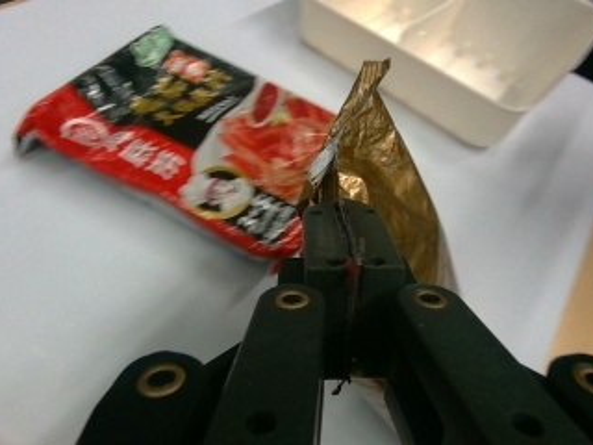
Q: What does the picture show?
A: A dark gripper holds a shiny gold packet over a white surface, with a red and black food packet and a pale container behind it.
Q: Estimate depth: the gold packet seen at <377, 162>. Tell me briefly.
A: Somewhere near 14.6cm.
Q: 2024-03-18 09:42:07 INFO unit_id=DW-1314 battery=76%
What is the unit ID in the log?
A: DW-1314
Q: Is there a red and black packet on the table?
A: Yes, a red and black packet is lying on the table.
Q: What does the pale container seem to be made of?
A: It seems to be made of plastic.
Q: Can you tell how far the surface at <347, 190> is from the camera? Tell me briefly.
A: The camera is 14.3cm from the surface at <347, 190>.
